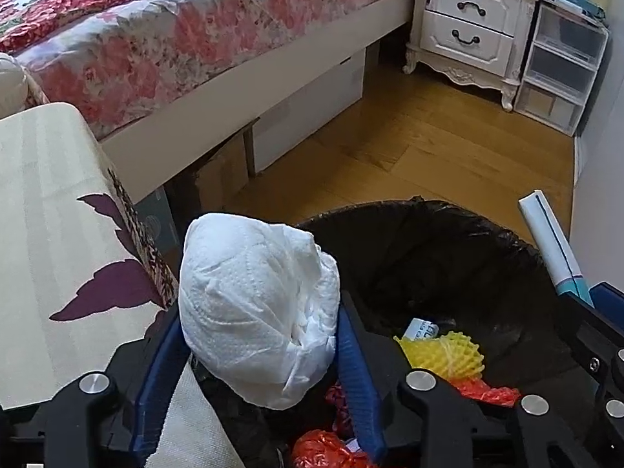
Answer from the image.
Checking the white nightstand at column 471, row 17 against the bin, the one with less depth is the bin.
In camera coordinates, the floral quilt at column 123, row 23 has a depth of 22 inches.
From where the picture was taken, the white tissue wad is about 4 inches away.
